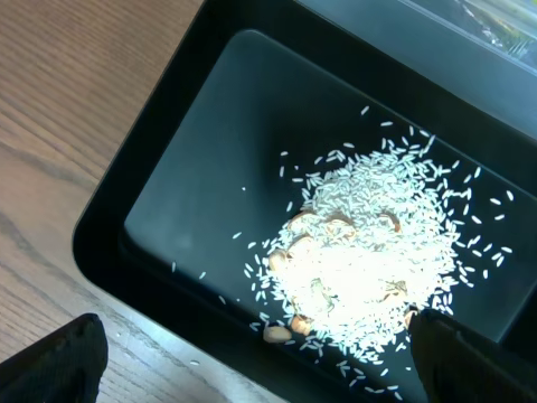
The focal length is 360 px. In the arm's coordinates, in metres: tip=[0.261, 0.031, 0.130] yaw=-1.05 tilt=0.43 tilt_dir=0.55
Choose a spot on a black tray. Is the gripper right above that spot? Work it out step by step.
Black tray: at (294, 77)
Where the gripper would land: (255, 250)
Offset right in the image ~ 0.022 m
Offset up in the image ~ 0.109 m
Image right, in the arm's axes = (cos(yaw), sin(yaw)) = (cos(-1.05), sin(-1.05)) = (0.498, -0.867)
Image up, in the arm's axes = (-sin(yaw), cos(yaw)) = (0.867, 0.498)
Move = offset right * image right + offset up * image up = 0.022 * (0.498, -0.867) + 0.109 * (0.867, 0.498) = (0.105, 0.035) m
Target = tip + move = (0.261, 0.031) + (0.105, 0.035) = (0.366, 0.066) m
Distance to move = sqrt(0.105**2 + 0.035**2) = 0.111 m
Lined up (within 0.02 m)? 0.111 >= 0.02, so no
